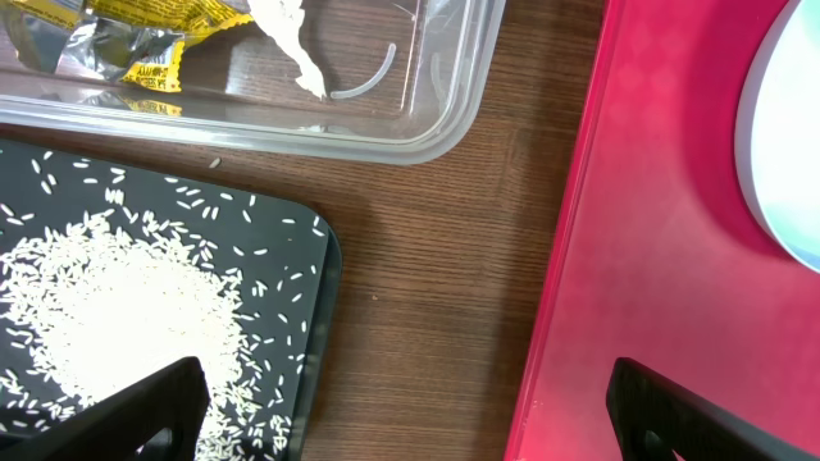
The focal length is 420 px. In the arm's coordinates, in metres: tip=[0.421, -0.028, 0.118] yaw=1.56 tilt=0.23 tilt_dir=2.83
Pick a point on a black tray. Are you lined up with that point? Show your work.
Black tray: at (300, 243)
Spot straight below the gripper: (391, 239)
Gap right in the image ~ -0.047 m
Gap up in the image ~ -0.001 m
Image right, in the arm's axes = (cos(yaw), sin(yaw)) = (cos(1.56), sin(1.56)) = (0.011, 1.000)
Image up, in the arm's axes = (-sin(yaw), cos(yaw)) = (-1.000, 0.011)
Move = gap right * image right + gap up * image up = -0.047 * (0.011, 1.000) + (-0.001) * (-1.000, 0.011) = (0.000, -0.047) m
Goal = tip + move = (0.421, -0.028) + (0.000, -0.047) = (0.421, -0.075) m
Length of the move = sqrt(0.000**2 + (-0.047)**2) = 0.047 m
Lined up (within 0.02 m)? 0.047 >= 0.02, so no
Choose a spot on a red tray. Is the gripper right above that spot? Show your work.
Red tray: at (679, 293)
Spot straight below the gripper: (391, 239)
Gap right in the image ~ 0.168 m
Gap up in the image ~ -0.033 m
Image right, in the arm's axes = (cos(yaw), sin(yaw)) = (cos(1.56), sin(1.56)) = (0.011, 1.000)
Image up, in the arm's axes = (-sin(yaw), cos(yaw)) = (-1.000, 0.011)
Move = gap right * image right + gap up * image up = 0.168 * (0.011, 1.000) + (-0.033) * (-1.000, 0.011) = (0.035, 0.168) m
Goal = tip + move = (0.421, -0.028) + (0.035, 0.168) = (0.456, 0.140) m
Length of the move = sqrt(0.035**2 + 0.168**2) = 0.172 m
Lined up (within 0.02 m)? 0.172 >= 0.02, so no
